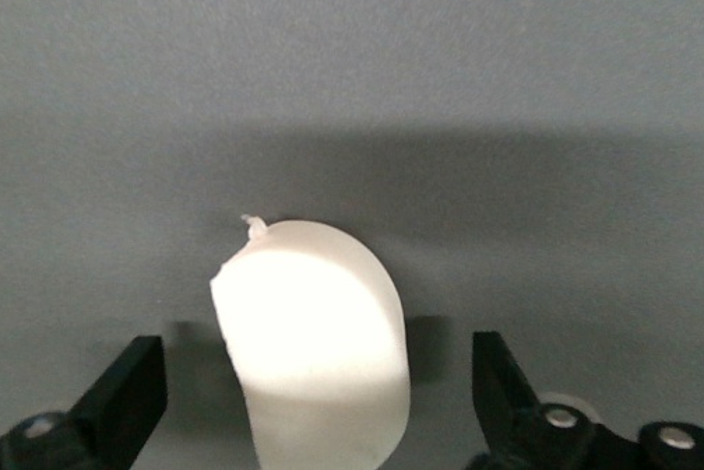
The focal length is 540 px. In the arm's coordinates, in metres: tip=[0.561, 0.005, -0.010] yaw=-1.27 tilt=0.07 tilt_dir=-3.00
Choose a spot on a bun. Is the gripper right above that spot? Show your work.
Bun: at (316, 349)
Spot straight below the gripper: (321, 370)
Offset right in the image ~ 0.002 m
Offset up in the image ~ 0.024 m
Image right, in the arm's axes = (cos(yaw), sin(yaw)) = (cos(-1.27), sin(-1.27)) = (0.296, -0.955)
Image up, in the arm's axes = (-sin(yaw), cos(yaw)) = (0.955, 0.296)
Move = offset right * image right + offset up * image up = 0.002 * (0.296, -0.955) + 0.024 * (0.955, 0.296) = (0.024, 0.005) m
New position = tip + move = (0.561, 0.005) + (0.024, 0.005) = (0.585, 0.010) m
Length of the move = sqrt(0.024**2 + 0.005**2) = 0.025 m
Lined up (within 0.02 m)? 0.025 >= 0.02, so no
